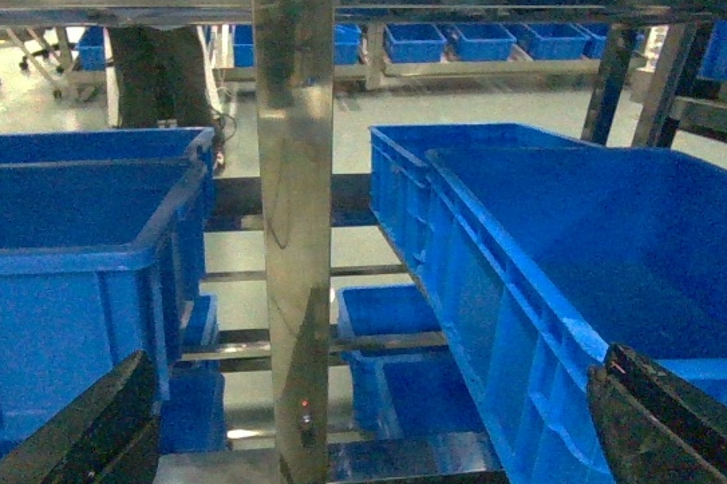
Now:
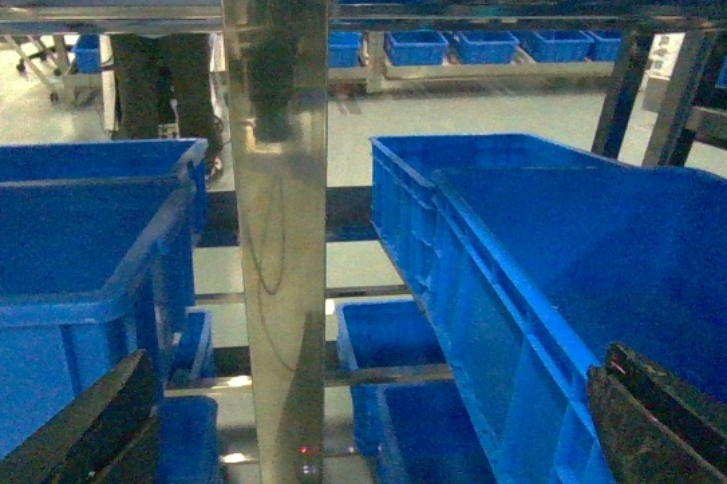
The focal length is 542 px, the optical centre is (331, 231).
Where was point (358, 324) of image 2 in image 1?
[357, 307]
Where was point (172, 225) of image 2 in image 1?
[187, 196]
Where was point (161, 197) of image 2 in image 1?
[175, 176]
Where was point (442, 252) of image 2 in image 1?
[435, 225]
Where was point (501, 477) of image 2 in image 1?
[485, 416]
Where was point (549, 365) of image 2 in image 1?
[524, 304]
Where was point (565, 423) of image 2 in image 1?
[537, 352]
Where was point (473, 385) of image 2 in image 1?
[462, 342]
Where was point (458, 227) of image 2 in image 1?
[449, 199]
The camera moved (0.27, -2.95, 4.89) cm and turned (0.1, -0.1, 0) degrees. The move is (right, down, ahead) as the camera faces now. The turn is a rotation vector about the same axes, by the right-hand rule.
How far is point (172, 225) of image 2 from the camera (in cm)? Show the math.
Match in image 1: (187, 196)
Lens distortion: small
Corrected for the turn = (187, 196) rotated by (-0.1, 0.1, 0) degrees = (188, 197)
Shift in y = 197 - 225 = -28 px
Pixels from centre = 197 - 231 = -34 px
Depth = (focal length × move down - pixels from centre × move ahead) / shift = (542 × (-2.95) - (-34) × 4.89) / (-28) = (-1598.9 - (-166.26)) / (-28) = -1432.64 / (-28) = 51.2 cm
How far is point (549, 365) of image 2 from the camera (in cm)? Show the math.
Match in image 1: (524, 304)
Lens distortion: small
Corrected for the turn = (524, 304) rotated by (-0.1, 0.1, 0) degrees = (525, 305)
Shift in y = 305 - 365 = -60 px
Pixels from centre = 305 - 231 = 74 px
Depth = (focal length × move down - pixels from centre × move ahead) / shift = (542 × (-2.95) - 74 × 4.89) / (-60) = (-1598.9 - 361.86) / (-60) = -1960.76 / (-60) = 32.7 cm
